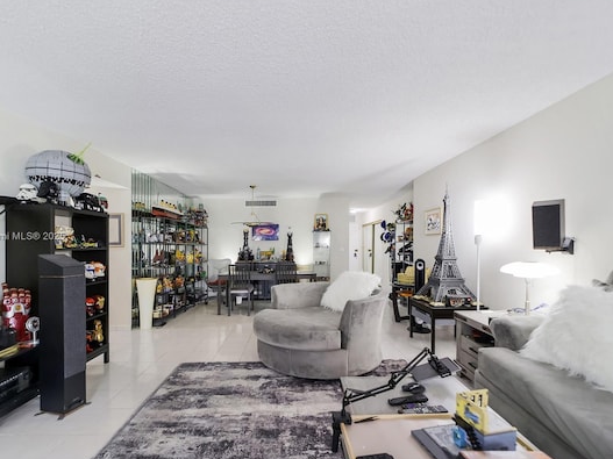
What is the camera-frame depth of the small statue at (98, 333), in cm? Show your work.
Edge pixels: (98, 319), (100, 344)
True span across the view ≈ 25.9 cm
Apparent span = √((100 − 98)² + (344 − 319)²) = 25 px
Focal length ≈ 300 px
Depth = focal length × true span / apparent span = 300 × 25.9 / 25 = 310.8 cm
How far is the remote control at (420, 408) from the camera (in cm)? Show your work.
Edge pixels: (398, 411), (448, 411)
True span across the view ≈ 24.1 cm
Apparent span = 448 − 398 = 50 px
Depth = focal length × true span / apparent span = 300 × 24.1 / 50 = 144.6 cm
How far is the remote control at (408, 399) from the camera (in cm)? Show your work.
Edge pixels: (388, 402), (427, 397)
True span across the view ≈ 20.3 cm
Apparent span = √((427 − 388)² + (402 − 397)²) = 39 px
Depth = focal length × true span / apparent span = 300 × 20.3 / 39 = 156.2 cm
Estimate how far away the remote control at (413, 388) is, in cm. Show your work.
Edge pixels: (401, 388), (425, 388)
True span across the view ≈ 13.0 cm
Apparent span = 425 − 401 = 24 px
Depth = focal length × true span / apparent span = 300 × 13.0 / 24 = 162.5 cm
